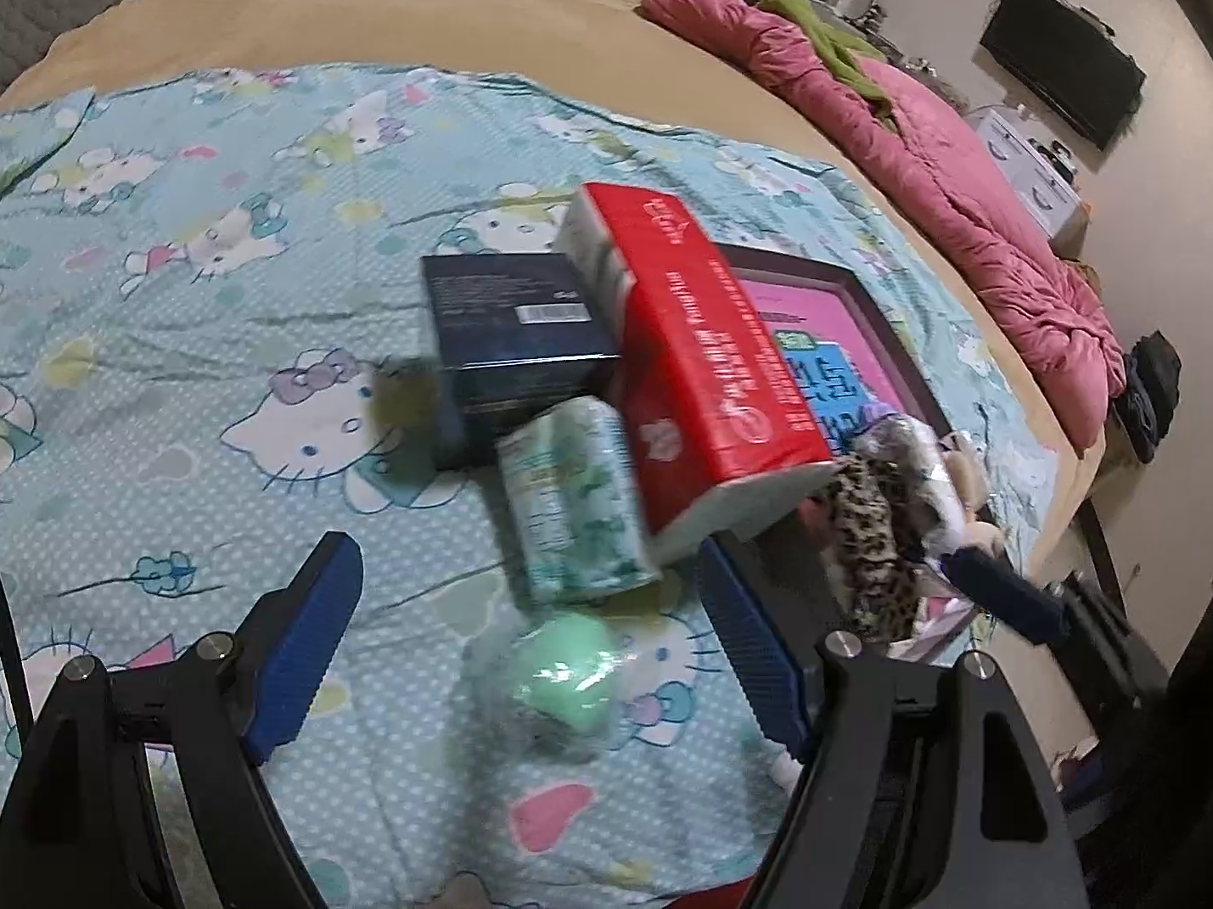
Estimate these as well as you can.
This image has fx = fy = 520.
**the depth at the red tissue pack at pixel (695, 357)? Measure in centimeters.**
~19.6 centimeters

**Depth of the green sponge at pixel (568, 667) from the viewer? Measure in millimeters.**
~166 millimeters

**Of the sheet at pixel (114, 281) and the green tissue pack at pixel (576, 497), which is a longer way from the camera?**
the sheet

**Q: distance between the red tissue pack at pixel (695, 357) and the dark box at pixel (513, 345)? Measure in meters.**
~0.072 meters

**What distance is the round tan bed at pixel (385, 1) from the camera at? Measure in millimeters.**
~614 millimeters

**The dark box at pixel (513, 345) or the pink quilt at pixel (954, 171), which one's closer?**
the dark box

